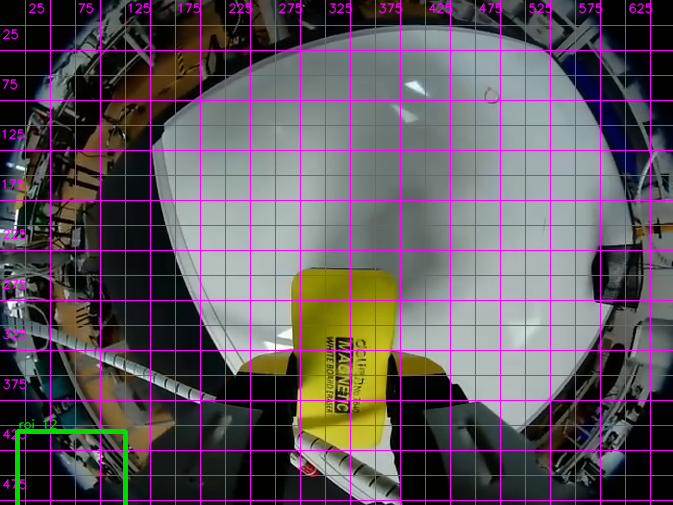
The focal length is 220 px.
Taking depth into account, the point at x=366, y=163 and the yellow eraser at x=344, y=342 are 136 mm apart.
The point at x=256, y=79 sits 167 mm from the camera.
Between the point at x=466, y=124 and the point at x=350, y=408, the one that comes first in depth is the point at x=350, y=408.
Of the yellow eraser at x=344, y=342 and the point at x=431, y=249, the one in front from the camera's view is the yellow eraser at x=344, y=342.
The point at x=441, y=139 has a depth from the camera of 166 mm.
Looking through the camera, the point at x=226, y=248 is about 165 mm away.
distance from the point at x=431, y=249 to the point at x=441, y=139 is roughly 103 mm
